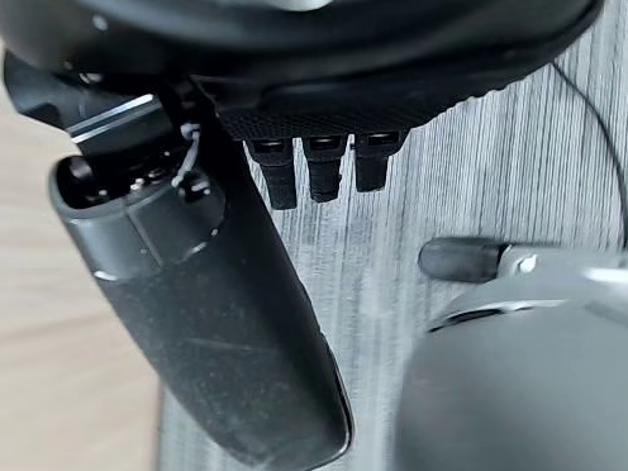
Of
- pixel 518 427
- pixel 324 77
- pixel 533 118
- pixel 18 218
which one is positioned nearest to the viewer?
pixel 324 77

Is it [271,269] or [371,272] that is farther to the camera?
[371,272]

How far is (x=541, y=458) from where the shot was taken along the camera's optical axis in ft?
0.535

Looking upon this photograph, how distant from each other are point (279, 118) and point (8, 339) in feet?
1.680

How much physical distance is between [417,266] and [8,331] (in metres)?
0.529

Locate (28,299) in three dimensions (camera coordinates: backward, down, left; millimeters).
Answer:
(-432, 76, 340)

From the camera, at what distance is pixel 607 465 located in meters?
0.154

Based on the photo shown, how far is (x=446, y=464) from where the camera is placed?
0.177m

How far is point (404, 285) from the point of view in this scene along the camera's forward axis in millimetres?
580

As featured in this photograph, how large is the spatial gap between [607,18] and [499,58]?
2.130 feet

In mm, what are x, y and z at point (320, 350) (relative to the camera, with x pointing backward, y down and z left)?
(-90, 27, -1)

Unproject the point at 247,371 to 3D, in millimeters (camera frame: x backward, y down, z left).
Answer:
(-75, 27, 13)

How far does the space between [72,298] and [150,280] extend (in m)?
0.526

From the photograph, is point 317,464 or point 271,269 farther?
point 317,464

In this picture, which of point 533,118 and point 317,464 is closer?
point 317,464

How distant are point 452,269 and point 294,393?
0.514 metres

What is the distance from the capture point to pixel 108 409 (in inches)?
22.95

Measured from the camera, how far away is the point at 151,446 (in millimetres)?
688

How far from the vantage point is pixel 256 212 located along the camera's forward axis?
0.070 meters

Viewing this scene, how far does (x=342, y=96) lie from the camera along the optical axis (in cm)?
5.8

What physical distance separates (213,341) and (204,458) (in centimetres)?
71.5

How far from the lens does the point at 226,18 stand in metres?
0.043

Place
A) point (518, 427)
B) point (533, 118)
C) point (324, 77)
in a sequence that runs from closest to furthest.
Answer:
point (324, 77) → point (518, 427) → point (533, 118)
